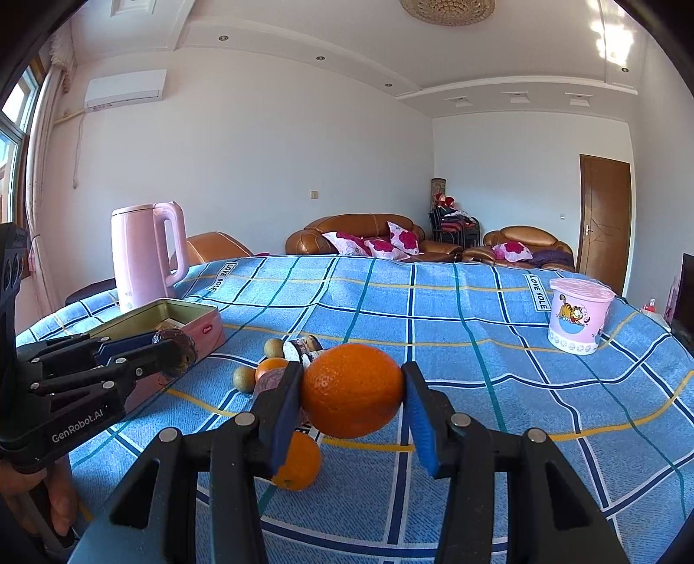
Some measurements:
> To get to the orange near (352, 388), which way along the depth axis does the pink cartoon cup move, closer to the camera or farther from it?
closer
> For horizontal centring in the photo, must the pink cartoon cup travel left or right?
left
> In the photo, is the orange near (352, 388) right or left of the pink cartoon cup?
left
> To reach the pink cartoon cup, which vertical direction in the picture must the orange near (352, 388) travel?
up
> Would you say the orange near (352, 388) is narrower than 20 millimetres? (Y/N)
N
